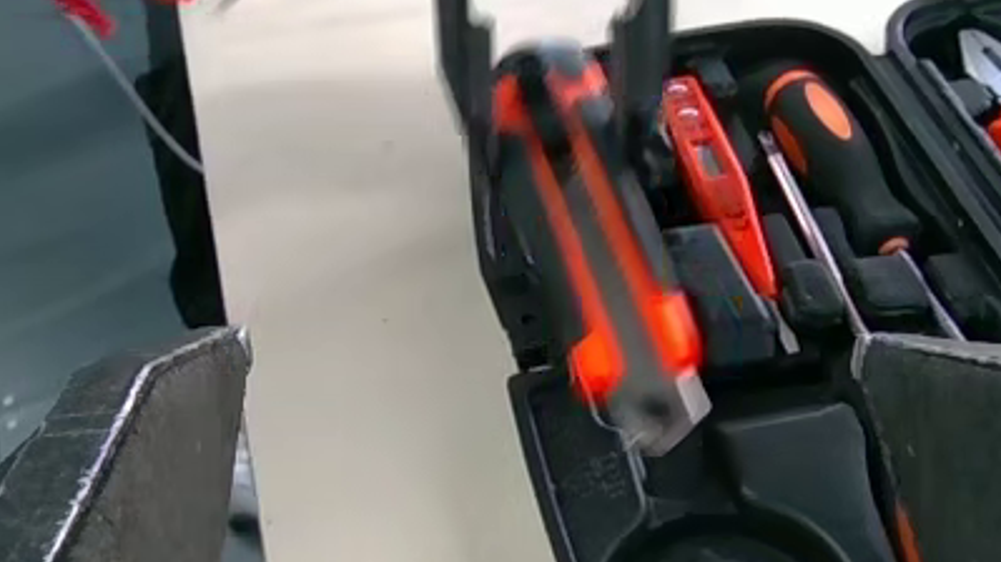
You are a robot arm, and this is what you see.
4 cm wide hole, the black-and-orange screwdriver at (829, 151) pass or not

yes

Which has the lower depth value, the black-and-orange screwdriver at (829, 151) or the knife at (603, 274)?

the knife

